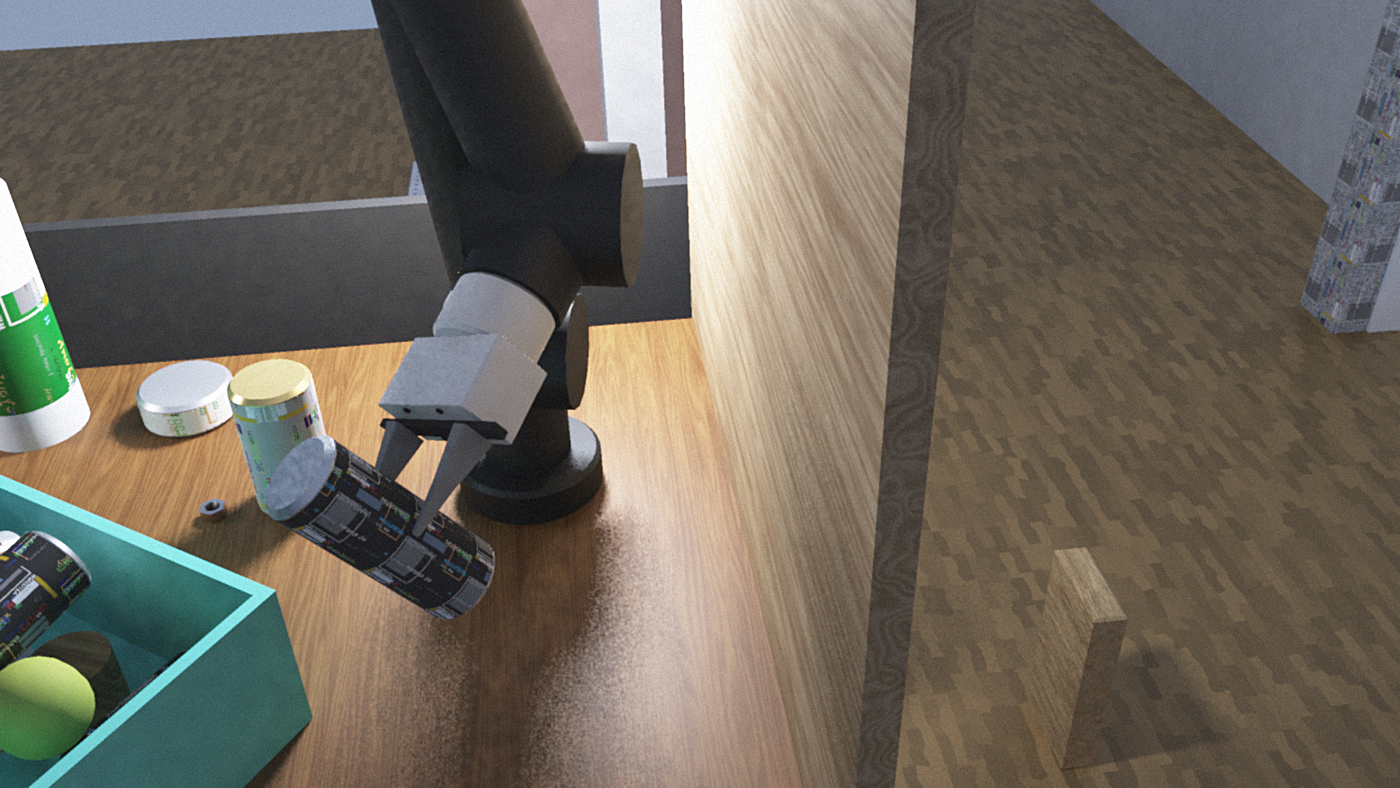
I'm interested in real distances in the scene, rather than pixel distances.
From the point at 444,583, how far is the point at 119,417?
0.609 metres

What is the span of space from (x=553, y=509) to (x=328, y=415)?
28.1 cm

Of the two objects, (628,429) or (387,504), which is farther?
(628,429)

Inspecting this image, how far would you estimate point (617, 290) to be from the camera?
1.372 meters

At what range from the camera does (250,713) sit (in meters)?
0.795

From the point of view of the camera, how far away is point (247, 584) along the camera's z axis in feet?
2.599

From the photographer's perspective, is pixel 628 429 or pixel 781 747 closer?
pixel 781 747

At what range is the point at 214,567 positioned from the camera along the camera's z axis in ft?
2.645

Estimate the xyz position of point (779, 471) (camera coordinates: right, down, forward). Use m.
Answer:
(0.050, 0.049, 0.776)

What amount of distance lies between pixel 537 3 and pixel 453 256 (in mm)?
2087

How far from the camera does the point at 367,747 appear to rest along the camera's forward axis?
83.2 centimetres

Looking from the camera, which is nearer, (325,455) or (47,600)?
(325,455)

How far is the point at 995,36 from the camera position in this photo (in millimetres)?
4839

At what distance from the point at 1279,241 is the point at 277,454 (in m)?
3.109

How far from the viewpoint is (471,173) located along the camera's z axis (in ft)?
2.499

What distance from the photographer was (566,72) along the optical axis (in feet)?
9.496

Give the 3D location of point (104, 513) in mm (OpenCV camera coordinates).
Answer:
(-505, 101, 1044)
